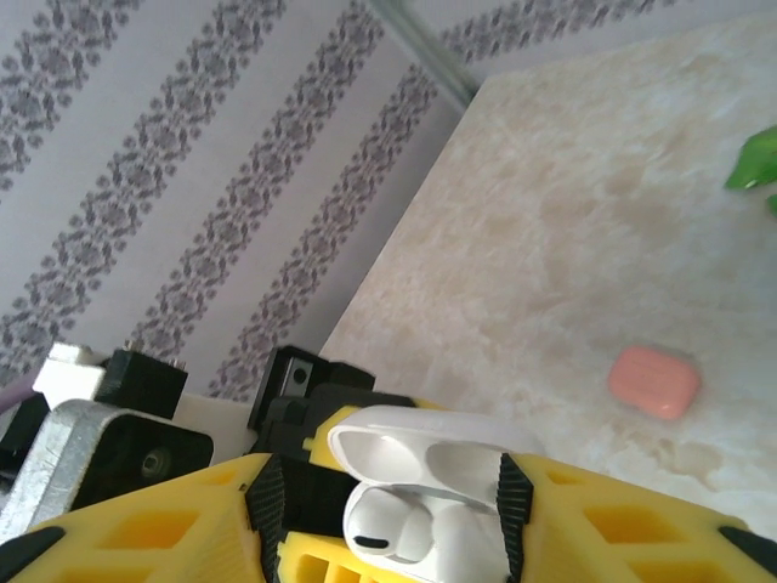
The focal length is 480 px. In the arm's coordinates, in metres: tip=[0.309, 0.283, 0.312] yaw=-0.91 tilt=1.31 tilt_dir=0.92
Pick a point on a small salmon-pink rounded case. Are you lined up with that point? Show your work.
Small salmon-pink rounded case: at (653, 380)
Where the gripper would land if it went straight down: (476, 512)
Gap right in the picture ≈ -0.002 m
Gap up in the picture ≈ 0.152 m
Picture right, in the arm's axes = (cos(yaw), sin(yaw)) = (cos(-0.91), sin(-0.91)) = (0.614, -0.790)
Picture up, in the arm's axes = (-sin(yaw), cos(yaw)) = (0.790, 0.614)
Move = gap right * picture right + gap up * picture up = -0.002 * (0.614, -0.790) + 0.152 * (0.790, 0.614) = (0.119, 0.095) m
Goal = tip + move = (0.309, 0.283) + (0.119, 0.095) = (0.428, 0.378) m
Distance to move = sqrt(0.119^2 + 0.095^2) = 0.152 m
Lined up (within 0.02 m)? 0.152 >= 0.02, so no
